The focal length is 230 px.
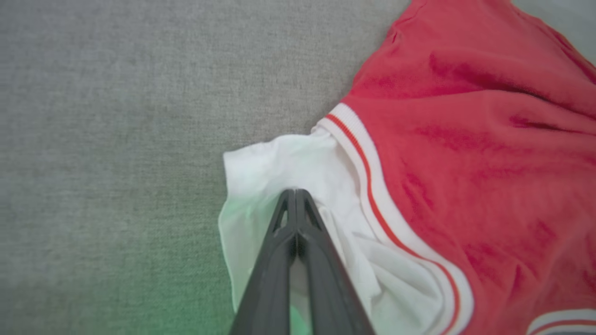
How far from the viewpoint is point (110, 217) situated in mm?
93

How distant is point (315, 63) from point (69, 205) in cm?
14.0

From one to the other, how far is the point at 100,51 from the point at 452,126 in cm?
19.5

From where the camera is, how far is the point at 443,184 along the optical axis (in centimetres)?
12.8

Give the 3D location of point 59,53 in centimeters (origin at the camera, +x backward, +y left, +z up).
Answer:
(-10.7, 11.8, 5.4)

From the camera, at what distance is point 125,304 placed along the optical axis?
8.8 cm

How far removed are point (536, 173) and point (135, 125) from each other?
0.762ft

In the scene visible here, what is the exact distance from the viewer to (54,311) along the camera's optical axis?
82mm

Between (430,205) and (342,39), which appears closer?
(430,205)

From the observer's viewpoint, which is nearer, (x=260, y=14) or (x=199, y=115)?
(x=199, y=115)

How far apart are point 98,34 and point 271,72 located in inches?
3.68

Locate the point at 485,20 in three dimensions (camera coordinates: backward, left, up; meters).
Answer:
(-0.195, -0.172, 0.128)

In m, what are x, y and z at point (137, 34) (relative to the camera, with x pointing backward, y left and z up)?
(-0.120, 0.086, 0.069)

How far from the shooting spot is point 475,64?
0.480 ft

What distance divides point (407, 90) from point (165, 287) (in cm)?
16.2

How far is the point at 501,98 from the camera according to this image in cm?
14.2

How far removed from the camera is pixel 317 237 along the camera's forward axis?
0.073m

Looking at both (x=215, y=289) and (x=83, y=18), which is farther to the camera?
(x=83, y=18)

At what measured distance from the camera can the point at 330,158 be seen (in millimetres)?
115

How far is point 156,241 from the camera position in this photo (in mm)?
94

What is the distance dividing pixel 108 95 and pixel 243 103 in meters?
0.063
